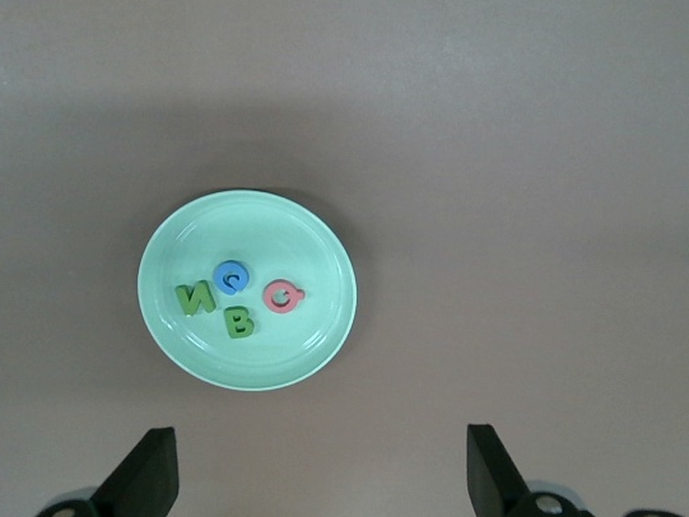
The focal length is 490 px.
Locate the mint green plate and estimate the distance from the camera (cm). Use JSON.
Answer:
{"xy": [307, 245], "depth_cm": 45.9}

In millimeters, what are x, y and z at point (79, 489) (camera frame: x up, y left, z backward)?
(-258, 296, -553)

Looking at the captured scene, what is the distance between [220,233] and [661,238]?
16.40 inches

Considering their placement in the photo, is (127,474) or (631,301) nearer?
(127,474)

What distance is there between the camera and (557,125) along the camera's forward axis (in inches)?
16.88

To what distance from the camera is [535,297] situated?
0.48m

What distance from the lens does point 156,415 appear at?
1.714 ft

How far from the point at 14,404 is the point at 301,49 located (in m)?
0.46

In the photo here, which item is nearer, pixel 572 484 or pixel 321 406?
pixel 321 406

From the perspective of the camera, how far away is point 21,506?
22.05 inches

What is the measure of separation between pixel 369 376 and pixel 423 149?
23.3 cm

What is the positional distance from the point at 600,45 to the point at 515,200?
147 mm

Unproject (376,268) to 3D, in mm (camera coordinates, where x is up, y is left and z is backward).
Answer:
(-9, -31, -470)

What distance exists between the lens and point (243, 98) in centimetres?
42.2

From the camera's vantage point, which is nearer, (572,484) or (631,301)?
(631,301)

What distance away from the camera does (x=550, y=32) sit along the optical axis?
40.5cm

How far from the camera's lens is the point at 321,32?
1.331ft

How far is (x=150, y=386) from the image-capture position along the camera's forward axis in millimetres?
511
